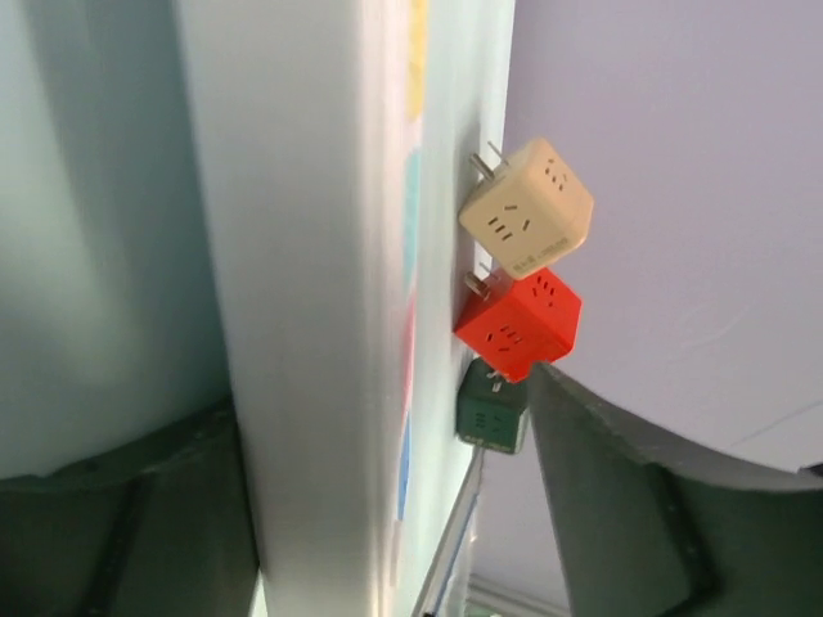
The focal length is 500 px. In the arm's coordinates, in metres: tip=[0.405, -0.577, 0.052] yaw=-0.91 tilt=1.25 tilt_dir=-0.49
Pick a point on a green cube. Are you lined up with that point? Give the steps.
Green cube: pixel (491, 411)
Where the gripper would land if it went straight down: (338, 357)
Offset right in the image ~ 0.211 m
Offset up in the image ~ -0.178 m
Image right, in the arm's axes = (cos(yaw), sin(yaw)) = (cos(-0.91), sin(-0.91)) = (0.614, -0.790)
Image up, in the arm's axes = (-sin(yaw), cos(yaw)) = (0.790, 0.614)
Move = offset right * image right + offset up * image up = 0.211 * (0.614, -0.790) + (-0.178) * (0.790, 0.614) = (-0.011, -0.276) m
Target = tip + move = (0.405, -0.577) + (-0.011, -0.276) = (0.394, -0.853) m
Distance to move = sqrt((-0.011)**2 + (-0.276)**2) = 0.276 m
Lined up (within 0.02 m)? 0.276 >= 0.02, so no
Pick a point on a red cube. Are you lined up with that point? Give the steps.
Red cube: pixel (521, 328)
Where the gripper would land if it went straight down: (338, 357)
Offset right in the image ~ 0.183 m
Offset up in the image ~ -0.080 m (measured in the arm's xy plane; from this camera angle, the point appears above the landing spot)
Image right, in the arm's axes = (cos(yaw), sin(yaw)) = (cos(-0.91), sin(-0.91)) = (0.614, -0.790)
Image up, in the arm's axes = (-sin(yaw), cos(yaw)) = (0.790, 0.614)
Move = offset right * image right + offset up * image up = 0.183 * (0.614, -0.790) + (-0.080) * (0.790, 0.614) = (0.049, -0.194) m
Target = tip + move = (0.405, -0.577) + (0.049, -0.194) = (0.454, -0.771) m
Distance to move = sqrt(0.049**2 + (-0.194)**2) = 0.200 m
Lined up (within 0.02 m)? 0.200 >= 0.02, so no
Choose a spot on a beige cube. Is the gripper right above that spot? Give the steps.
Beige cube: pixel (527, 211)
Where the gripper would land if it went straight down: (338, 357)
Offset right in the image ~ 0.174 m
Offset up in the image ~ 0.002 m
Image right, in the arm's axes = (cos(yaw), sin(yaw)) = (cos(-0.91), sin(-0.91)) = (0.614, -0.790)
Image up, in the arm's axes = (-sin(yaw), cos(yaw)) = (0.790, 0.614)
Move = offset right * image right + offset up * image up = 0.174 * (0.614, -0.790) + 0.002 * (0.790, 0.614) = (0.108, -0.136) m
Target = tip + move = (0.405, -0.577) + (0.108, -0.136) = (0.513, -0.713) m
Distance to move = sqrt(0.108**2 + (-0.136)**2) = 0.174 m
Lined up (within 0.02 m)? 0.174 >= 0.02, so no
